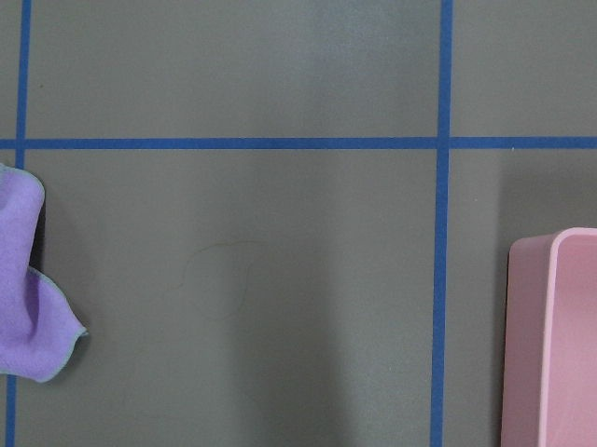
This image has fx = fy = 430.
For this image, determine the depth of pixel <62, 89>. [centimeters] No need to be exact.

Somewhere near 42 cm.

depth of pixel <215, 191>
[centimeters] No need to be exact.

40 cm.

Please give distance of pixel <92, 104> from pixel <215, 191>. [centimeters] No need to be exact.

Roughly 15 cm in a straight line.

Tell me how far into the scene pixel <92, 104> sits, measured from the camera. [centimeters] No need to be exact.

Close to 41 cm.

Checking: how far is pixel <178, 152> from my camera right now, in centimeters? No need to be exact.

Somewhere near 40 cm.

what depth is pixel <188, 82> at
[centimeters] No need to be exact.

It's about 40 cm away.

